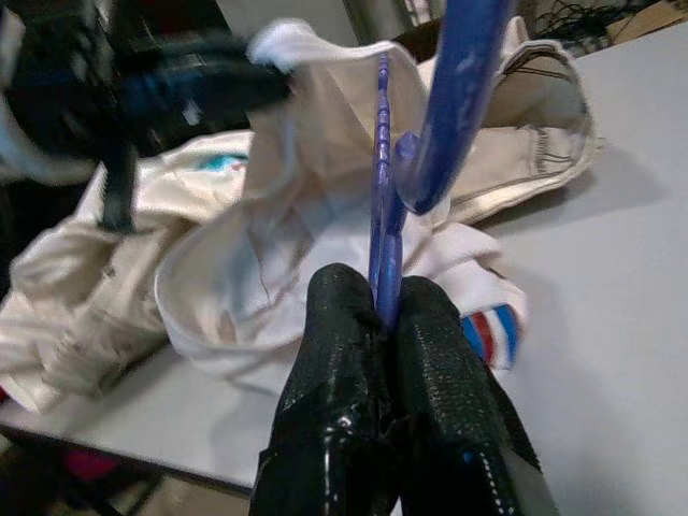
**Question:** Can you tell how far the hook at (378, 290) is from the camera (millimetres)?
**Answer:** 90 mm

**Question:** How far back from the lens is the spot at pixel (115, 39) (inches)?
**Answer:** 6.9 in

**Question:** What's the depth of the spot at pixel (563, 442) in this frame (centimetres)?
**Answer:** 19.0 cm

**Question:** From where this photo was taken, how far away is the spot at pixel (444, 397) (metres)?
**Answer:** 0.060 m

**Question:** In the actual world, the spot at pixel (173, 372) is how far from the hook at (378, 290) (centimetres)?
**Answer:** 33.3 cm

